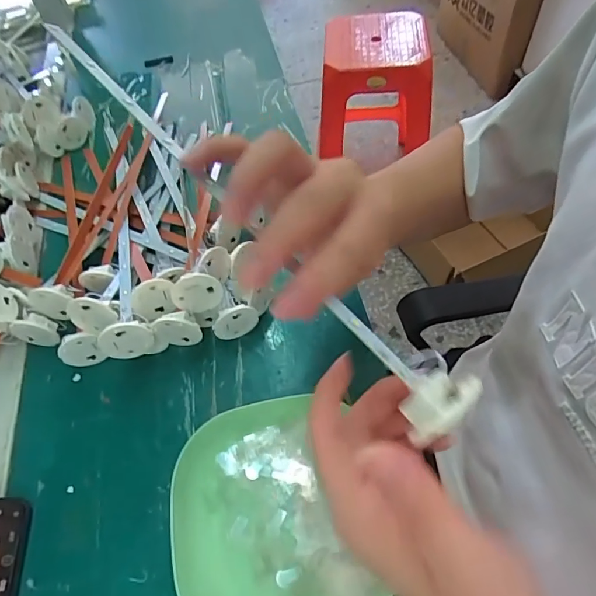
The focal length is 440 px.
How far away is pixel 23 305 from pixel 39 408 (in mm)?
89

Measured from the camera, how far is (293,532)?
0.953 feet

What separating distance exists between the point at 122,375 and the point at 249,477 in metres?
0.139

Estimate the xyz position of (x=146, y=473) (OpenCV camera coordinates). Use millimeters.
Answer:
(-112, 130, 323)

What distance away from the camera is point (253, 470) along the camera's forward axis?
314 millimetres

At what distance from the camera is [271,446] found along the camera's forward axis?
0.319 metres

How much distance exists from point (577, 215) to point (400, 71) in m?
0.968

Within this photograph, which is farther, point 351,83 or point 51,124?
point 351,83

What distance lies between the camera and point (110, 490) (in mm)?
316

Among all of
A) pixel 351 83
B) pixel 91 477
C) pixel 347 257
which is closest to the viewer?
pixel 347 257

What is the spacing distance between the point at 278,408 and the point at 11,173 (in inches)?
15.09

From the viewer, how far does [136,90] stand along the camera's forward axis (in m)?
0.594

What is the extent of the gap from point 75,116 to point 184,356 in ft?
1.075

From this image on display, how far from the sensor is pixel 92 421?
0.344 metres

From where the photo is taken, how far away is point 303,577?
274 mm

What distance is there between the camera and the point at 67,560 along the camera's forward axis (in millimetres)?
294

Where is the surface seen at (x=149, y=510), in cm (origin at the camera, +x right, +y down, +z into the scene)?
(-10.6, 15.1, 30.9)

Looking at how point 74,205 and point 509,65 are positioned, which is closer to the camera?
point 74,205

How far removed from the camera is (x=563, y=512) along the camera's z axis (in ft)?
0.887

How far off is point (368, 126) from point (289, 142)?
5.080 feet

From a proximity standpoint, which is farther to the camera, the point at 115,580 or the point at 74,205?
the point at 74,205

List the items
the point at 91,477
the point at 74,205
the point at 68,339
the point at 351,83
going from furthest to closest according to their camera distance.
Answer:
the point at 351,83
the point at 74,205
the point at 68,339
the point at 91,477

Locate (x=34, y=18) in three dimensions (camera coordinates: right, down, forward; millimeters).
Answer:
(-401, -424, 675)
